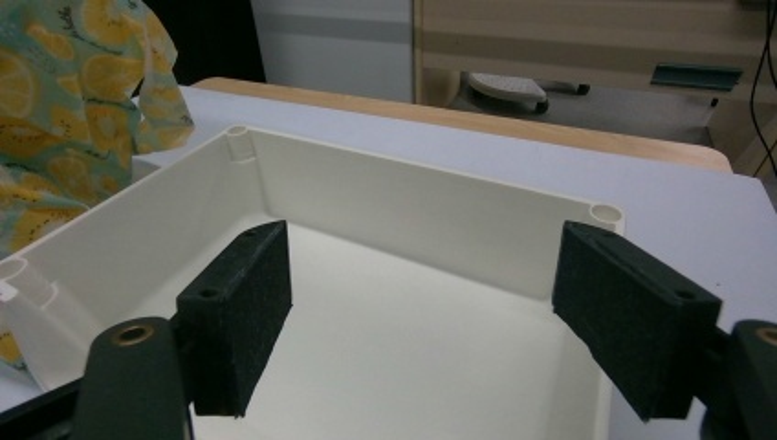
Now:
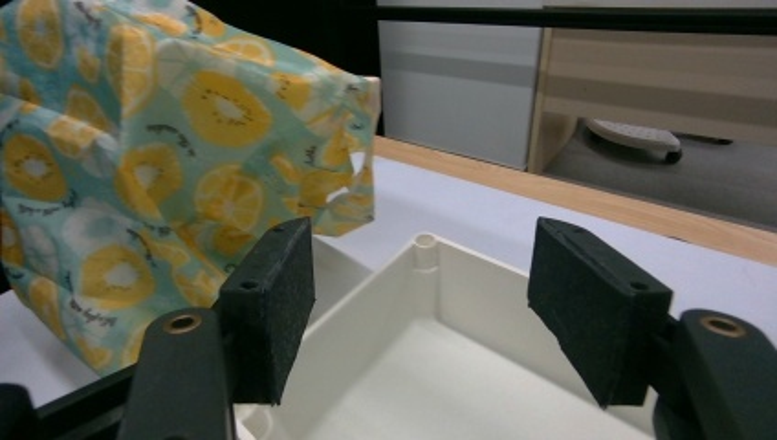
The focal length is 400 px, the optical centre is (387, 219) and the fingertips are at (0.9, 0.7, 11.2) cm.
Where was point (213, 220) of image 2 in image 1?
out of view
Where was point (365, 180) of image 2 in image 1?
[160, 67]
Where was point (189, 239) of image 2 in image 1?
out of view
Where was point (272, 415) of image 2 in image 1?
[57, 283]
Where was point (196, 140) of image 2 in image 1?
out of view
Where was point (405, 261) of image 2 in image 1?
[219, 153]
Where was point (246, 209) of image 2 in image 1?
[13, 91]
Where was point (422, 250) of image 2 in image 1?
[233, 139]
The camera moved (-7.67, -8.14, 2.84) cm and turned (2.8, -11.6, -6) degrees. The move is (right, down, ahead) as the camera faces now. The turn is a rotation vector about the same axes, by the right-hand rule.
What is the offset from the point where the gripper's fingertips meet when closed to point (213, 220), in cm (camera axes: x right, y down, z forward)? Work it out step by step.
In image 1: out of view, so can't triangulate
Depth by eye: about 25.3 cm
Right of the camera = (x - centre x) * depth / focal length = (213 - 387) * 25.3 / 400 = -11.0 cm
Down from the camera = (y - centre y) * depth / focal length = (220 - 219) * 25.3 / 400 = 0.1 cm
From the fingertips = (right, down, depth) - fingertips = (-11.0, 0.1, 25.3) - (0.9, 0.7, 11.2) = (-11.9, -0.6, 14.1) cm
Between the fingers? no
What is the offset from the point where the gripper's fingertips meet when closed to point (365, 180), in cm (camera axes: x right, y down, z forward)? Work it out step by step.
In image 1: (160, 67)
Lens distortion: small
With the camera's turn undone = (160, 67) rotated by (-2.8, 11.6, 6) degrees = (274, 84)
Disparity in y = 84 - 180 = -96 px
Pixels from centre = 84 - 219 = -135 px
Depth = (focal length * move down - pixels from centre * move ahead) / disparity = (400 * (-8.14) - (-135) * 2.84) / (-96) = (-3256 - (-383.4)) / (-96) = -2872.6 / (-96) = 29.9 cm
Right of the camera = (x - centre x) * depth / focal length = (365 - 387) * 29.9 / 400 = -1.6 cm
Down from the camera = (y - centre y) * depth / focal length = (180 - 219) * 29.9 / 400 = -2.9 cm
From the fingertips = (right, down, depth) - fingertips = (-1.6, -2.9, 29.9) - (0.9, 0.7, 11.2) = (-2.5, -3.6, 18.7) cm
Between the fingers? no
